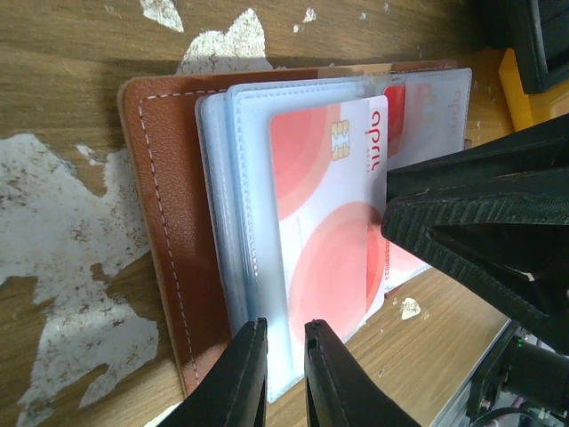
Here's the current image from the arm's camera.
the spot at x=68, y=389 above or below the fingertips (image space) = below
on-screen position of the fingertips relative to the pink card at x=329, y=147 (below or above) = below
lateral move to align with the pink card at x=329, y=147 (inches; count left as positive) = -0.5
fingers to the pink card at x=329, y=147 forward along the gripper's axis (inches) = 1.2
